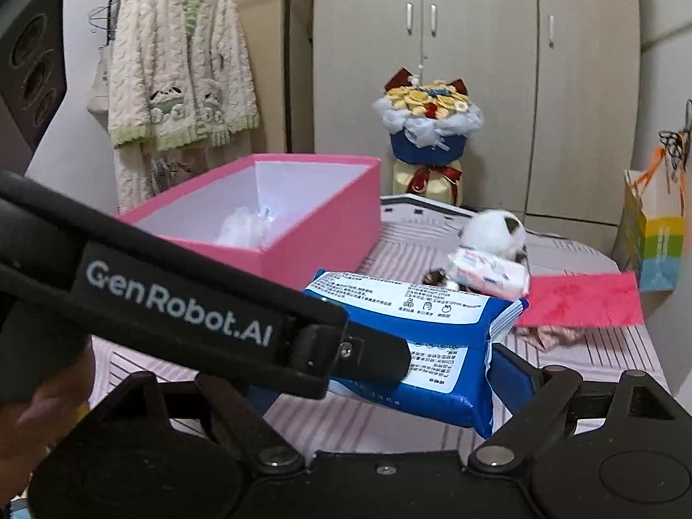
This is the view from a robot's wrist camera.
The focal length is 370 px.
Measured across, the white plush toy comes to 71mm.
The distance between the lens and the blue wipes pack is 142mm.
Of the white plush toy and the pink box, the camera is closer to the white plush toy.
